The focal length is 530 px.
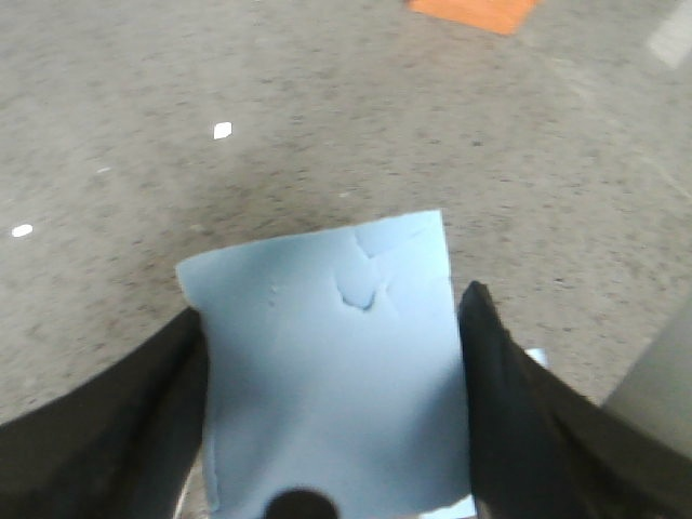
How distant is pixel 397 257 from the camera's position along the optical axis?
4.32 inches

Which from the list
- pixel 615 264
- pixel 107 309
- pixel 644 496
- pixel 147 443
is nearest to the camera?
pixel 644 496

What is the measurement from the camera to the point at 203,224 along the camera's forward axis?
0.888 ft

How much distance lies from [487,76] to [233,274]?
0.769 ft

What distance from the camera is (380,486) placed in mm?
103

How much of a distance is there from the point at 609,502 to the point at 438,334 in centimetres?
4.6

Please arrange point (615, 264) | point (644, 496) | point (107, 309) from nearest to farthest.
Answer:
point (644, 496), point (107, 309), point (615, 264)

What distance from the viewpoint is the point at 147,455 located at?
0.083 meters

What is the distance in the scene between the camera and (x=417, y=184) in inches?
11.18

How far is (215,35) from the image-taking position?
286 millimetres

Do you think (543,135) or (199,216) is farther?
(543,135)

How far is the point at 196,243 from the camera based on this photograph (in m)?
0.269

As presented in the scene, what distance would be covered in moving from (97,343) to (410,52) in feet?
0.725

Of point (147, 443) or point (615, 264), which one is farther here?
point (615, 264)

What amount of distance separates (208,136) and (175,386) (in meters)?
0.205

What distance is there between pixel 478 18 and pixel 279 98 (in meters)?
0.117

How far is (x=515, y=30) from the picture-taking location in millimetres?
302

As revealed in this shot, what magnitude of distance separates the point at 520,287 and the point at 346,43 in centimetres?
16.1

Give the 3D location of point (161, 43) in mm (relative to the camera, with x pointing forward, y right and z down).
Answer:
(282, -98, -101)

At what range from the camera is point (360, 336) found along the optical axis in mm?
106

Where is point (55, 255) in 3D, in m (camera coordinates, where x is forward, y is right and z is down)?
(0.262, -0.143, 0.010)

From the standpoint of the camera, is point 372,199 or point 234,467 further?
point 372,199

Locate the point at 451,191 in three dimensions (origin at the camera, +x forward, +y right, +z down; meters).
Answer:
(0.285, 0.056, -0.023)
